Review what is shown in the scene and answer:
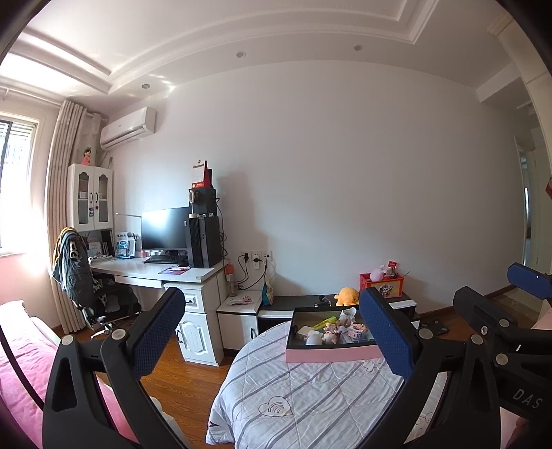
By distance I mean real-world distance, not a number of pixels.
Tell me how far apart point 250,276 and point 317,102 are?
1.640 metres

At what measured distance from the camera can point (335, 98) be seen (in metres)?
1.606

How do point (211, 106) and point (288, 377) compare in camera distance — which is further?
point (211, 106)

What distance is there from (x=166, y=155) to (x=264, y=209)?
3.755 feet

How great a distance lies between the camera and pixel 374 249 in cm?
161.7

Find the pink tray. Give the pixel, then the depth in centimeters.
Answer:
(328, 353), 45.4 centimeters

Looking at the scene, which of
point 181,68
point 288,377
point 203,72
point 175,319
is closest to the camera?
point 175,319

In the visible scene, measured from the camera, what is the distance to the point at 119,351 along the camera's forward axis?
0.177 feet

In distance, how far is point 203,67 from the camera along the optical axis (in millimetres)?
1571

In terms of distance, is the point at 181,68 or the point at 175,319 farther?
the point at 181,68

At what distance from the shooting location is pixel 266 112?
1694 mm

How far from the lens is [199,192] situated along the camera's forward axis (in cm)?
149.5

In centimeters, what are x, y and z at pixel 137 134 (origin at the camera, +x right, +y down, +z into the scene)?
(-143.9, -99.6, 179.7)

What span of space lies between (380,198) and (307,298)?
3.346 ft

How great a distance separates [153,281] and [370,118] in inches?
86.42

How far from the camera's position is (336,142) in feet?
5.344

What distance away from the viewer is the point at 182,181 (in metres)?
1.819

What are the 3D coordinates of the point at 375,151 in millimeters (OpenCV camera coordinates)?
(901, -647, 1586)
